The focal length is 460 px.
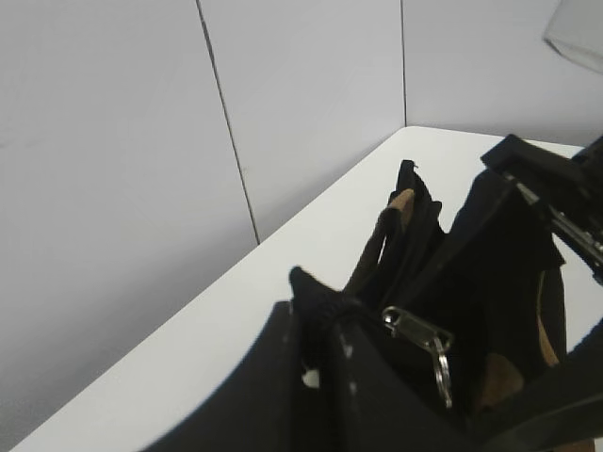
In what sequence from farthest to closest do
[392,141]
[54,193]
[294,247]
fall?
[392,141]
[294,247]
[54,193]

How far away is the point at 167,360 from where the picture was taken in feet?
1.50

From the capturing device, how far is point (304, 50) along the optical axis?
0.64 meters

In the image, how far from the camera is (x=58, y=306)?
47.0cm

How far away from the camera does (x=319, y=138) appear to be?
71.0cm

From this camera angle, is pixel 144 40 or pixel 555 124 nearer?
pixel 144 40

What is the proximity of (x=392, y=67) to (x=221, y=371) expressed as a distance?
0.59m

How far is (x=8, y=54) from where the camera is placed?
0.39 m

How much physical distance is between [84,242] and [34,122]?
0.13 metres

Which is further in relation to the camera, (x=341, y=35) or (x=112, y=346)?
(x=341, y=35)

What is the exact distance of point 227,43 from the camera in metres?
0.55

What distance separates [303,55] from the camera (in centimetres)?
64.2

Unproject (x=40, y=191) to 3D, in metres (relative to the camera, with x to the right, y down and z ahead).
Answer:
(-0.244, -0.020, 0.432)

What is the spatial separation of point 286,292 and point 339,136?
1.063ft

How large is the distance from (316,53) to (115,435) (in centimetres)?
52.3

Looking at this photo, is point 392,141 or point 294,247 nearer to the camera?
point 294,247

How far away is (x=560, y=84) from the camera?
69.4cm

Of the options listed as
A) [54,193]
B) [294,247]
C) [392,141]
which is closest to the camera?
[54,193]

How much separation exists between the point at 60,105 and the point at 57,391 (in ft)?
0.95

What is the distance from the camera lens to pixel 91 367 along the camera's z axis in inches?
20.08

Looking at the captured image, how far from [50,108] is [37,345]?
0.760 feet

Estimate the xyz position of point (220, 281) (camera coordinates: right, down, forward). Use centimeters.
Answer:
(-9.9, 8.0, 54.4)

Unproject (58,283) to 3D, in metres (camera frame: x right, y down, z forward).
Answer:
(-0.245, 0.071, 0.465)
